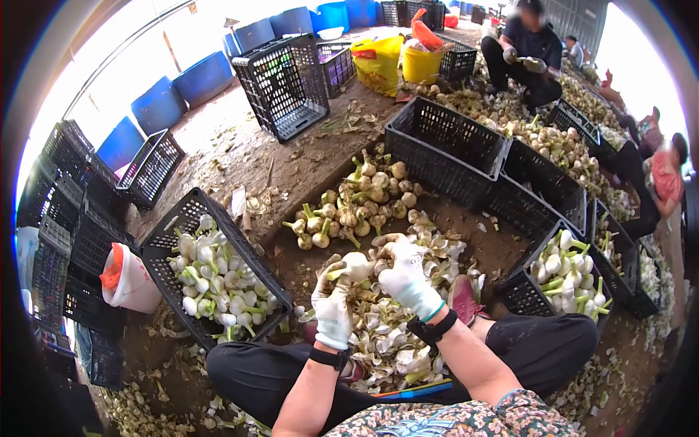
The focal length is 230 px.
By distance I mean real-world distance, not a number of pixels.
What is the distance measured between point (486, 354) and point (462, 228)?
60.1 cm

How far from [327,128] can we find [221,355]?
947 mm

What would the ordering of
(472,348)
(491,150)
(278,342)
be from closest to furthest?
(472,348), (278,342), (491,150)

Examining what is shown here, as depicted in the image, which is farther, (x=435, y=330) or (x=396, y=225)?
(x=396, y=225)

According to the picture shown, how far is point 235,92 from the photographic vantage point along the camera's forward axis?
1387 mm

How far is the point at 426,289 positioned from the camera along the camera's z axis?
1.132 feet

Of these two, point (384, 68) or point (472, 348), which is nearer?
point (472, 348)

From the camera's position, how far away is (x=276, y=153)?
2.951 feet

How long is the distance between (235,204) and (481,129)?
106.9cm

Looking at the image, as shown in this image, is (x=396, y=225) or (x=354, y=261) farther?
(x=396, y=225)

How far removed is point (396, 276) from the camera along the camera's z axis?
0.358 metres

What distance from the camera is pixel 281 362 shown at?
33.2cm

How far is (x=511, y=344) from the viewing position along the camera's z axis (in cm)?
37.2

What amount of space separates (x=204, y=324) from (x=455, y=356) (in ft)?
2.203

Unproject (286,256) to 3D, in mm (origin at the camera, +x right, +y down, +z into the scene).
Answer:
(-271, 105, 805)

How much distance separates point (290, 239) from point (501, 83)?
1.900 meters

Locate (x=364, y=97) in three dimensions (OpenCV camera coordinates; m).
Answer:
(0.032, -0.698, 1.056)

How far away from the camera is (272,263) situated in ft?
2.554

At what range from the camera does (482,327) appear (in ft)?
1.686

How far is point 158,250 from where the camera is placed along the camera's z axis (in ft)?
1.726

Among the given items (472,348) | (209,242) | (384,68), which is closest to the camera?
(472,348)

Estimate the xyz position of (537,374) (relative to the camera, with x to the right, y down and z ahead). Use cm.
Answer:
(36.7, 30.0, 27.1)

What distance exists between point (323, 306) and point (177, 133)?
182.2 centimetres
